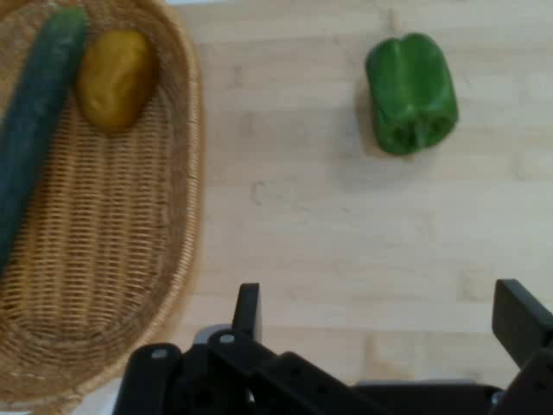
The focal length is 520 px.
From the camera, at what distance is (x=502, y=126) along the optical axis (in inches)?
17.40

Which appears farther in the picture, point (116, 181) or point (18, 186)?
point (116, 181)

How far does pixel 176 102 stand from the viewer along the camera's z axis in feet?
1.573

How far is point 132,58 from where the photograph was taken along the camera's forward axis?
0.450m

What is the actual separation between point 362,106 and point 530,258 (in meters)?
0.186

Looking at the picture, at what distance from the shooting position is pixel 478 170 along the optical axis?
17.15 inches

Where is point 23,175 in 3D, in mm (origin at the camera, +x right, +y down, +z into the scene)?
(-199, -25, 415)

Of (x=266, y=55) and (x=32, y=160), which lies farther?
(x=266, y=55)

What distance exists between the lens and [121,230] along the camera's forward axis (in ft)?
1.515

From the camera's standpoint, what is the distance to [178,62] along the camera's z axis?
453mm

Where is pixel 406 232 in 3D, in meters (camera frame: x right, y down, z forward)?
(0.107, 0.021, 0.432)

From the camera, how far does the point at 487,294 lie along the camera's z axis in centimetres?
41.0

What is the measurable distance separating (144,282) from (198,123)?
14.8 cm

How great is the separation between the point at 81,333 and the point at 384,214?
0.275m

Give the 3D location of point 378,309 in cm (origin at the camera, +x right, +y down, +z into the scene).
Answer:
(8.2, 8.2, 41.9)

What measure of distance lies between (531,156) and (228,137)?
10.15 inches

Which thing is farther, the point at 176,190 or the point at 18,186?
the point at 176,190

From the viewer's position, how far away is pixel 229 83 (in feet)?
1.612

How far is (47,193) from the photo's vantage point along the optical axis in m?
0.481

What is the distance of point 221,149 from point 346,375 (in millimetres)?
222

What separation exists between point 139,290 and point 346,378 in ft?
0.610
